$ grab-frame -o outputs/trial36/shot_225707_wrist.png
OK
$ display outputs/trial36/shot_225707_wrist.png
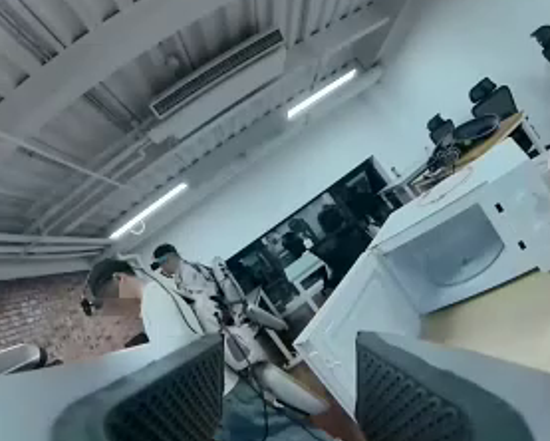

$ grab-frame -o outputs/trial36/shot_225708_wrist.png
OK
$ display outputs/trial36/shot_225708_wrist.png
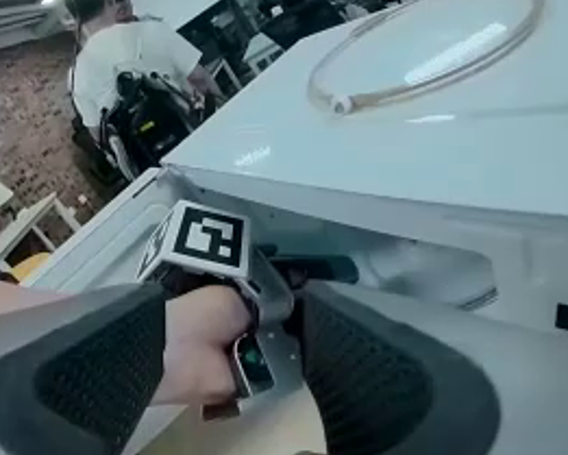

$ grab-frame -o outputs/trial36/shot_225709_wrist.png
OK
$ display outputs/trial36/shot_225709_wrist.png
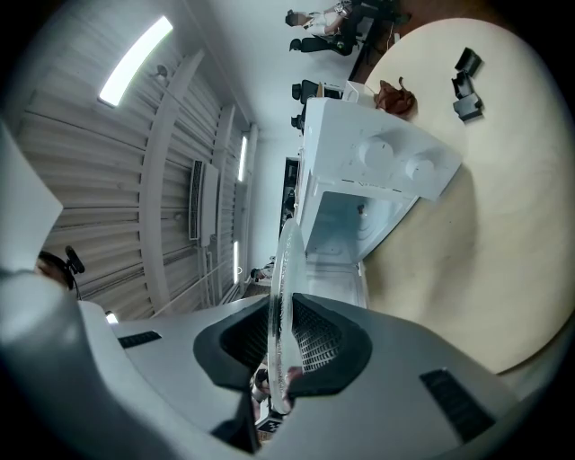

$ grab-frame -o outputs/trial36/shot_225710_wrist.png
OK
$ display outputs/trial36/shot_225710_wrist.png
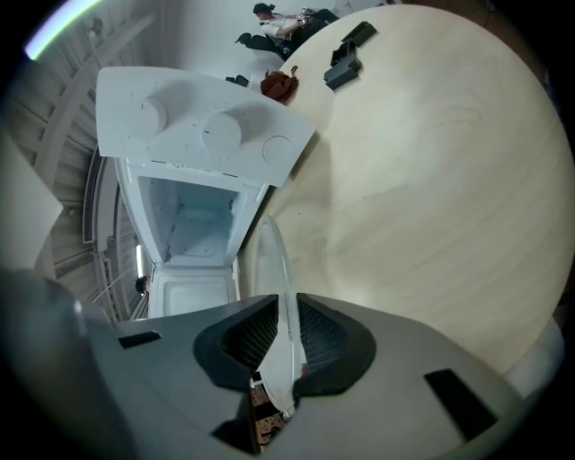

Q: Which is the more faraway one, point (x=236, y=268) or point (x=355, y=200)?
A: Farther: point (x=236, y=268)
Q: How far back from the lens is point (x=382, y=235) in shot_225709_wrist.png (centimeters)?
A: Maybe 31 cm.
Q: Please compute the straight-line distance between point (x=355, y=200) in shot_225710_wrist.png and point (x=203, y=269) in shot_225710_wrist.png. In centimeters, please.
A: It's about 42 cm.
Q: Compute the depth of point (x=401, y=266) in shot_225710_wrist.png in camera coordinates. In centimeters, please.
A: Roughly 8 cm from the viewpoint.
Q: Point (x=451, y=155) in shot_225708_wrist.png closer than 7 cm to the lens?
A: No.
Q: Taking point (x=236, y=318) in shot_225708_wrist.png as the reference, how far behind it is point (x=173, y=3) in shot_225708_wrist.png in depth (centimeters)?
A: Point (x=173, y=3) in shot_225708_wrist.png is farther by 316 cm.
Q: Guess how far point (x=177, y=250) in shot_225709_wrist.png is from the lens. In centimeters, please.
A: The camera is 208 cm from point (x=177, y=250) in shot_225709_wrist.png.
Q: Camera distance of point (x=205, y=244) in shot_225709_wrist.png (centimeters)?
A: The depth is 252 cm.
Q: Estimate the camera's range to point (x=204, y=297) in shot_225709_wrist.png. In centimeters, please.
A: 273 cm, roughly.
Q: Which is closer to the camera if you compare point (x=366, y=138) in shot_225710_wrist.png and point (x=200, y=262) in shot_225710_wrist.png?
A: Point (x=366, y=138) in shot_225710_wrist.png, by the look of it.
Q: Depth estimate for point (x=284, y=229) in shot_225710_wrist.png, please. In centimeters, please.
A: About 20 cm from the camera.
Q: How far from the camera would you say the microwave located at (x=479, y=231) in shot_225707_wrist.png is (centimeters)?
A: 77 cm.
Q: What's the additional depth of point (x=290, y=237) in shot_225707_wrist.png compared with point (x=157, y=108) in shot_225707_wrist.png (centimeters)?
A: It's 220 cm farther away.
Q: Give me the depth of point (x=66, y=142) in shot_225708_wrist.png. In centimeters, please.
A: About 329 cm.
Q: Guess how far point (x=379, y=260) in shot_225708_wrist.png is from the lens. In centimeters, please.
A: About 39 cm from the camera.
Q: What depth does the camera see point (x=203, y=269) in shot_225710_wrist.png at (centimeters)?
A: 36 cm.
